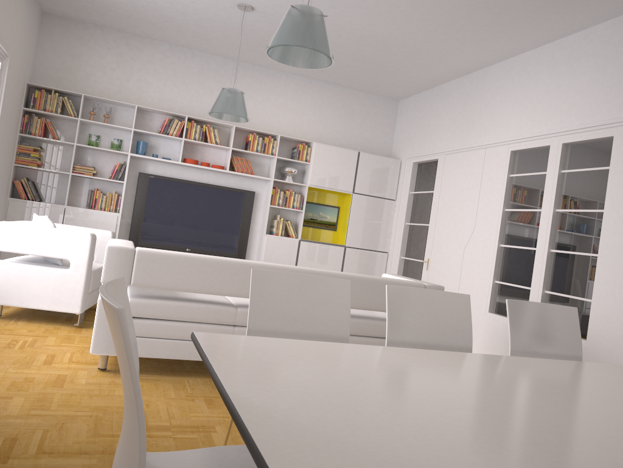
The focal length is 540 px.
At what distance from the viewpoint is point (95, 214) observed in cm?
706

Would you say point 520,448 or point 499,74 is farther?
point 499,74

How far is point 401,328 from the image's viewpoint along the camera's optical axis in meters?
2.54

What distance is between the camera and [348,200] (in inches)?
330

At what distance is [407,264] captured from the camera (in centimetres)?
843

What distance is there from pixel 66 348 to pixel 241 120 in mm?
3147

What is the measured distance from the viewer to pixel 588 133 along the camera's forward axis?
510cm

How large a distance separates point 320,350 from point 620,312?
12.1ft

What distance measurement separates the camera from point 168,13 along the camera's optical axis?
653cm

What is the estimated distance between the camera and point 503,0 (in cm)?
499

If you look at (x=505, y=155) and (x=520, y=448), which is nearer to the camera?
(x=520, y=448)

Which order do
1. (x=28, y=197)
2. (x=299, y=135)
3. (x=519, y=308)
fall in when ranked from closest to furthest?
(x=519, y=308)
(x=28, y=197)
(x=299, y=135)

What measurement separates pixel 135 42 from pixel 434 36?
4129 mm

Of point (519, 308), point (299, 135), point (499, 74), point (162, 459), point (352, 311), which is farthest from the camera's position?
point (299, 135)

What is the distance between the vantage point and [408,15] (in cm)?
560

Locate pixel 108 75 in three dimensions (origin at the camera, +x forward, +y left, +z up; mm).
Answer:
(7427, 2794, 2018)

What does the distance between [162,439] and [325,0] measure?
4.49 meters

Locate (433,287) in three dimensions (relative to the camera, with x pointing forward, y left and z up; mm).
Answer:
(4371, -988, -528)

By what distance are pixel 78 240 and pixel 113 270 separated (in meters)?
1.37

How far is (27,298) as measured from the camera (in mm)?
4642

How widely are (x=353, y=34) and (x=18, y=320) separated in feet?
15.1

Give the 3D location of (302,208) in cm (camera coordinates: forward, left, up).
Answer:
(807, 13, 22)

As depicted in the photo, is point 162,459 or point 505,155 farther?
point 505,155
